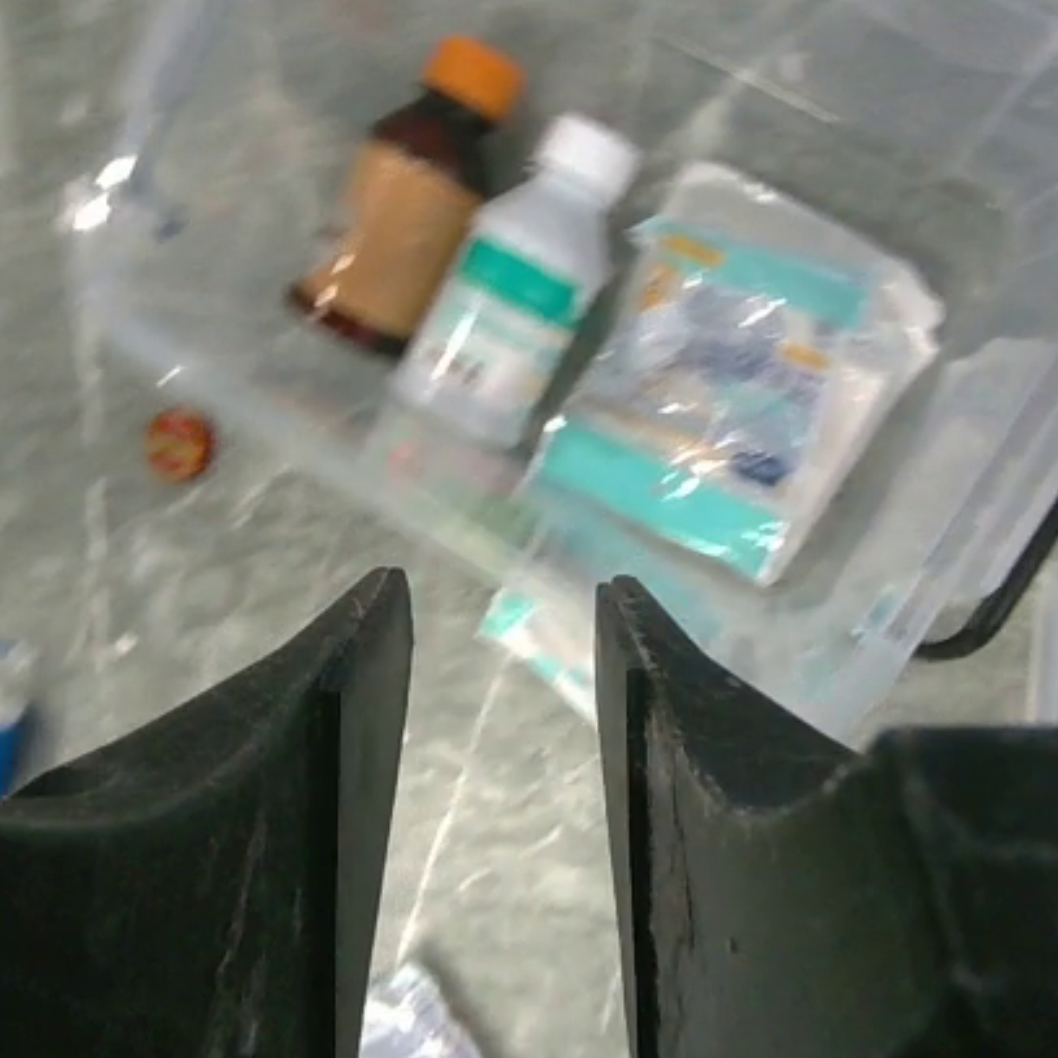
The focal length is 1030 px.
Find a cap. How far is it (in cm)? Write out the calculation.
Pixel: (466, 71)
Edge pixels: (435, 53), (515, 97)
Apparent span = sqrt((515 - 435)**2 + (97 - 53)**2) = 91 px
Physical span ~ 2.8 cm
Distance from the camera = focal length * physical span / apparent span = 1030 * 2.8 / 91 = 31.7 cm
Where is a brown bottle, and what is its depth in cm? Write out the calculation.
Pixel: (414, 193)
Edge pixels: (343, 336), (487, 47)
Apparent span = sqrt((487 - 343)**2 + (336 - 47)**2) = 323 px
Physical span ~ 9.9 cm
Distance from the camera = focal length * physical span / apparent span = 1030 * 9.9 / 323 = 31.6 cm
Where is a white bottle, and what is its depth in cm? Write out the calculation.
Pixel: (531, 266)
Edge pixels: (452, 421), (604, 128)
Apparent span = sqrt((604 - 452)**2 + (421 - 128)**2) = 330 px
Physical span ~ 9.9 cm
Distance from the camera = focal length * physical span / apparent span = 1030 * 9.9 / 330 = 30.9 cm
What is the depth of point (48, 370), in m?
0.39
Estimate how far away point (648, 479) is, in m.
0.31
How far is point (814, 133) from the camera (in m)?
0.33
